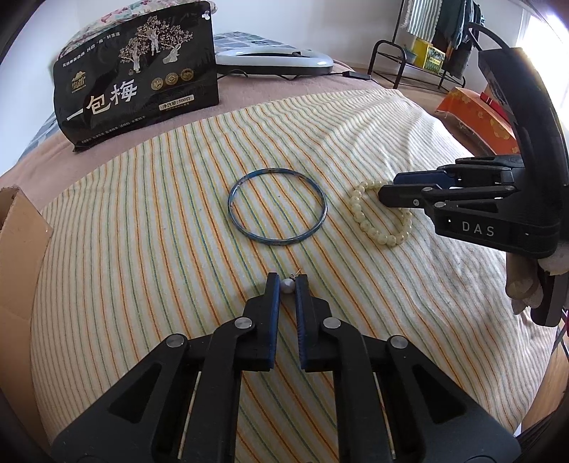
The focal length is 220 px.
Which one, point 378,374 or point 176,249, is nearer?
point 378,374

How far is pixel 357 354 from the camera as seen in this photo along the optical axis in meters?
0.061

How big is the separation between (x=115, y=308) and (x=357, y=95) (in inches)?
15.39

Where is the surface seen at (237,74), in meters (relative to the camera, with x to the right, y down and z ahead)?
(-0.086, -0.267, 0.317)

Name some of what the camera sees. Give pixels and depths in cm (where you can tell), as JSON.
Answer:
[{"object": "cream bead bracelet", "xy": [370, 224]}, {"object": "metal rack", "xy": [400, 72], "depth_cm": 119.5}, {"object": "cardboard box", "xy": [19, 249]}, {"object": "black snack bag", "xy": [137, 71], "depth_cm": 17.1}, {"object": "small pearl earring", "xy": [287, 286], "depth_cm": 11.9}, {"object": "striped cloth", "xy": [177, 232], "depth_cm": 13.6}]

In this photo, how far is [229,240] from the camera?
0.446ft

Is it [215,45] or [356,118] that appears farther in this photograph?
[215,45]

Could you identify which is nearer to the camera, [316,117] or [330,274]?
[330,274]

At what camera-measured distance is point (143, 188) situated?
15.5cm

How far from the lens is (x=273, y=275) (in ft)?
0.382

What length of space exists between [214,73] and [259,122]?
3.85 inches

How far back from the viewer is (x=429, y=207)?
119 mm

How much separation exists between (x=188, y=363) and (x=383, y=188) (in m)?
0.170

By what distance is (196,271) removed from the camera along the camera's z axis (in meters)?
0.122

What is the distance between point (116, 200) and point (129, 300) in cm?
9.2

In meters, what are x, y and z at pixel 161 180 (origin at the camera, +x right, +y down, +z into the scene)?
(-0.104, -0.037, 0.161)

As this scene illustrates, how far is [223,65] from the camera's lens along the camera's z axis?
0.303m

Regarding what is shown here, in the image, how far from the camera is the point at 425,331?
110 millimetres
